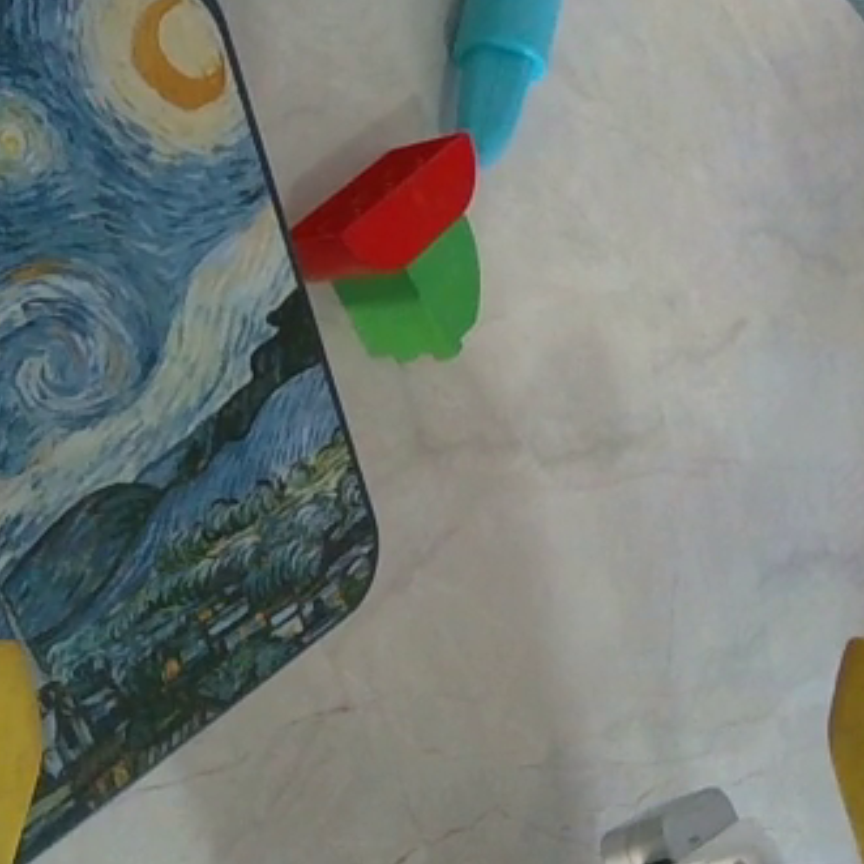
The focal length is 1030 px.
How should the gripper move sideways to get away from the red block near (377,225): to the left or to the right? Answer in JSON.
=> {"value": "right"}
Will the fingertips stop short of the red block near (377,225) if the gripper is pushed forward 40 centimetres? Answer in JSON.
=> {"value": false}
Picture the gripper moving 10 centimetres forward the way it points: would its fingertips end up past the green block near (418,311)? Answer in JSON.
=> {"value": false}
